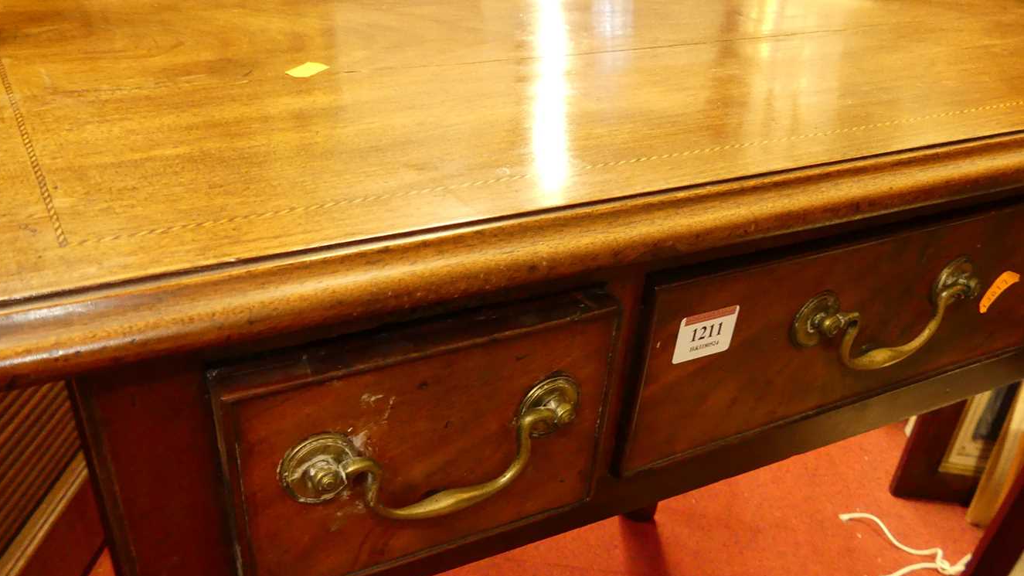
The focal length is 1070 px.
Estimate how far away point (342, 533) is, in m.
0.498
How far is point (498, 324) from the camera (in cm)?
47.5
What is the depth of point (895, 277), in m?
0.563
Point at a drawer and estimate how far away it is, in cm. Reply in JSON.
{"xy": [411, 438], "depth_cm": 48.5}
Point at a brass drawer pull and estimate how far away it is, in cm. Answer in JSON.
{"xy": [347, 464], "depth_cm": 46.8}
